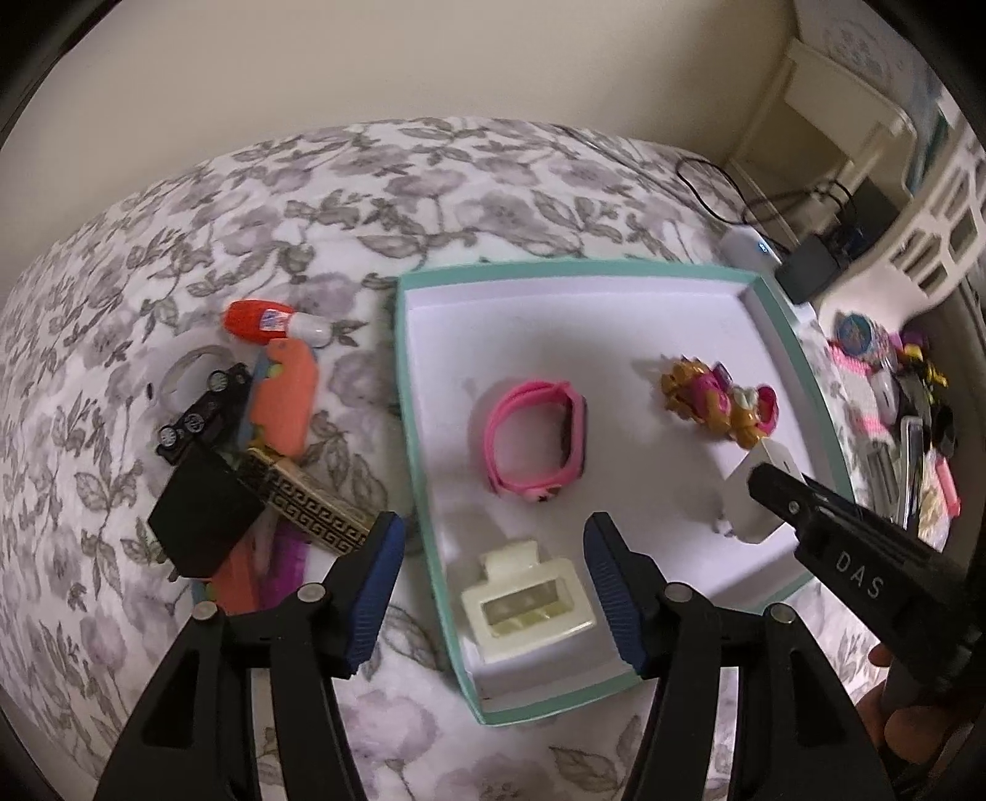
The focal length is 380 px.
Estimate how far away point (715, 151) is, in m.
0.40
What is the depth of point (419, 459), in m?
0.17
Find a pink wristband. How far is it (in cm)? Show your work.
Position in the image: (532, 393)
Opposite edges: (532, 501), (537, 381)
Size in the image = sqrt((537 - 532)**2 + (501 - 381)**2) = 120 px
Physical size ~ 6.2 cm
Depth = focal length * physical size / size in the image = 380 * 6.2 / 120 = 19.6 cm
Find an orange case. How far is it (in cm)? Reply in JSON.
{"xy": [282, 402], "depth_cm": 17.5}
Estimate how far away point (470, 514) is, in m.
0.18
